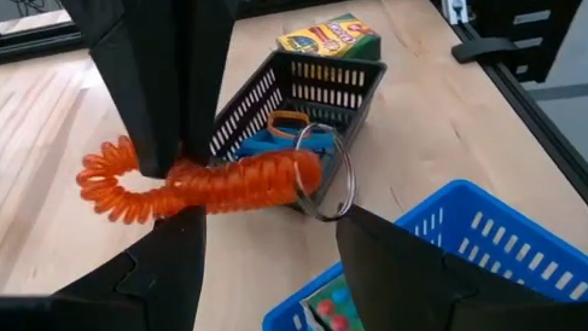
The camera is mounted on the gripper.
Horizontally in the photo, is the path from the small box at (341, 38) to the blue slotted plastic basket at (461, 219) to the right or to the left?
right

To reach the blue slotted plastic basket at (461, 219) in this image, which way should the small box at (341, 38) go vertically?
down

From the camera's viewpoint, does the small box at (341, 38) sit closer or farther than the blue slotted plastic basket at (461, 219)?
farther

